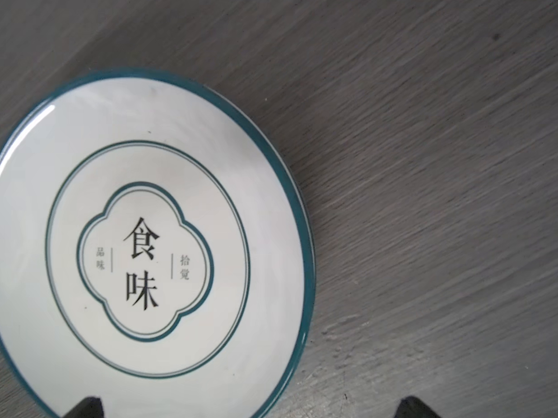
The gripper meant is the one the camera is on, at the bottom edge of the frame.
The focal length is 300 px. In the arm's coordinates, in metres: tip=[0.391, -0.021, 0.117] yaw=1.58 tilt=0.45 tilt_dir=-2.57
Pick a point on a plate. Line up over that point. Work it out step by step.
Plate: pixel (146, 261)
Spot straight below the gripper: (289, 332)
Offset right in the image ≈ -0.089 m
Offset up in the image ≈ 0.030 m
Image right, in the arm's axes = (cos(yaw), sin(yaw)) = (cos(1.58), sin(1.58)) = (-0.009, 1.000)
Image up, in the arm's axes = (-sin(yaw), cos(yaw)) = (-1.000, -0.009)
Move = offset right × image right + offset up × image up = -0.089 × (-0.009, 1.000) + 0.030 × (-1.000, -0.009) = (-0.029, -0.089) m
New position = tip + move = (0.391, -0.021) + (-0.029, -0.089) = (0.362, -0.110) m
Distance to move = √((-0.029)² + (-0.089)²) = 0.094 m
Lined up before the move (within 0.02 m)? 0.094 ≥ 0.02, so no
